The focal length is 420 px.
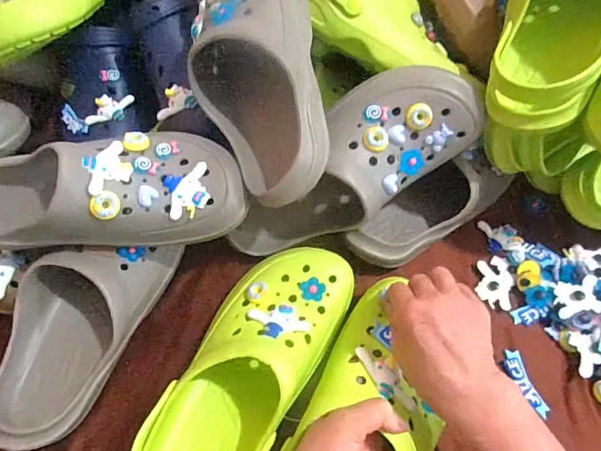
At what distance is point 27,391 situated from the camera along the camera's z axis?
0.397m

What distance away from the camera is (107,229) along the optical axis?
370 mm

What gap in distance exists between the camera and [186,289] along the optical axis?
475 mm

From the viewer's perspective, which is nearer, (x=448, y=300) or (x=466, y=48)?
(x=448, y=300)

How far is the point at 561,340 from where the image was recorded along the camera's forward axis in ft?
1.513

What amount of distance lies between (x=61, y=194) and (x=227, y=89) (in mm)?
189

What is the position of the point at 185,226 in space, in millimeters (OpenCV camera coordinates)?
(-105, 0, 384)

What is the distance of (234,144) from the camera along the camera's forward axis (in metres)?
0.411

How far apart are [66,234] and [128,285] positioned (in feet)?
0.248

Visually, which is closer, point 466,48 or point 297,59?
point 297,59

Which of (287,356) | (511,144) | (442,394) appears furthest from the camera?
(511,144)

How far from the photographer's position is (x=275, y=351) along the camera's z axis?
1.196ft

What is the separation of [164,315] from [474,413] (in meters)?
0.311

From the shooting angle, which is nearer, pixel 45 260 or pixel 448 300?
pixel 448 300

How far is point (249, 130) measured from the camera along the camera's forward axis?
0.427 metres

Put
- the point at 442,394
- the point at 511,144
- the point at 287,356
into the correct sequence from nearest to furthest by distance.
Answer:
the point at 442,394 → the point at 287,356 → the point at 511,144

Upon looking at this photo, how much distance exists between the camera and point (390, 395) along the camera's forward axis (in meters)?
0.363

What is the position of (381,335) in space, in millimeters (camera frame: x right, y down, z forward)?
(73, 100, 398)

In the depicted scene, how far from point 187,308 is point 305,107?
10.16 inches

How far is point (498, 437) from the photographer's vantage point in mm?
301

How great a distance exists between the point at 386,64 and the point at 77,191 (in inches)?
13.23

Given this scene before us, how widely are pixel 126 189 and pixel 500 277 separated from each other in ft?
1.344

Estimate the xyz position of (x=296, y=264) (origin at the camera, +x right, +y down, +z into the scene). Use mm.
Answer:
(-5, 40, 439)
